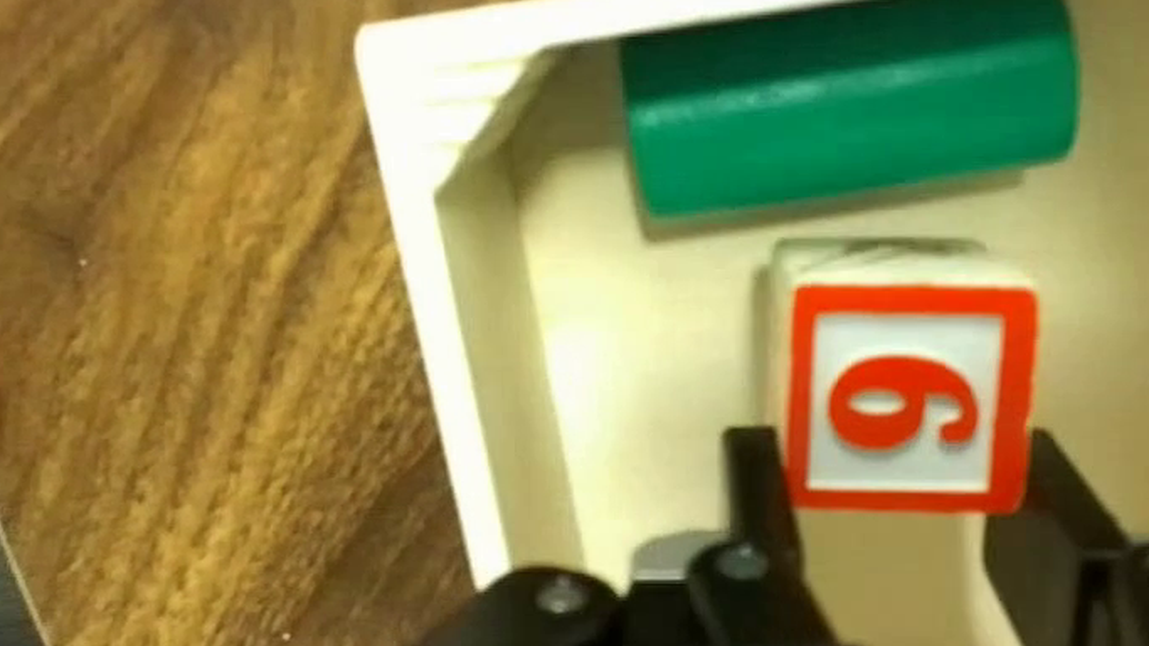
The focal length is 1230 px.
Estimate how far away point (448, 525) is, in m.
0.218
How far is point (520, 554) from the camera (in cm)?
17.4
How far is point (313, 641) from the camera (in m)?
0.225
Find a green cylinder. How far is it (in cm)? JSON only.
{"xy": [862, 96], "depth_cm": 16.9}
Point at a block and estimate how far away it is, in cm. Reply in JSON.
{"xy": [899, 318], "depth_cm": 15.2}
